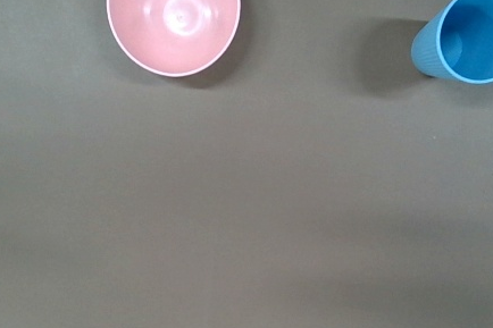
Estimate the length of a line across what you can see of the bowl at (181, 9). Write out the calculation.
Real span ≈ 13.6 cm
Edge pixels: (107, 9), (240, 9)
Apparent span = 240 − 107 = 133 px
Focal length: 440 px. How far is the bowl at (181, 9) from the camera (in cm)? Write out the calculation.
Distance = focal length × real span ÷ apparent span = 440 × 13.6 ÷ 133 = 45.0 cm
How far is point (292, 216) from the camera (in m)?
0.540
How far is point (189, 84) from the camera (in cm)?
50.9
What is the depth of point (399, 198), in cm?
52.7
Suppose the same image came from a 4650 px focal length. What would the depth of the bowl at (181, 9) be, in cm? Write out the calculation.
Distance = focal length × real span ÷ apparent span = 4650 × 13.6 ÷ 133 = 475.5 cm
